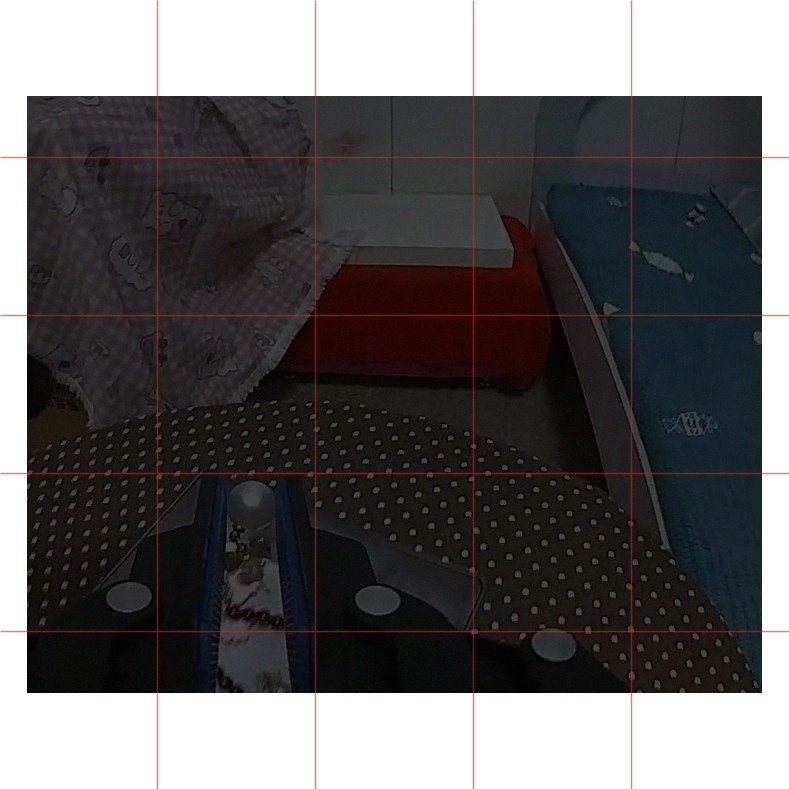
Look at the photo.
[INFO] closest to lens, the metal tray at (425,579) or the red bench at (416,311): metal tray
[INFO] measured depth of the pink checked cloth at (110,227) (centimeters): 71.0
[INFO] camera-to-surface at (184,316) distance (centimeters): 90.5
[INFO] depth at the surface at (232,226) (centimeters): 101.0
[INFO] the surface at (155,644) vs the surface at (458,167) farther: surface at (458,167)
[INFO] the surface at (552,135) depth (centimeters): 130.3
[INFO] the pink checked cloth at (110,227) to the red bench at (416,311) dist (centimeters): 71.6
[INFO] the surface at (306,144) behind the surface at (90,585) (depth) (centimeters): 82.1
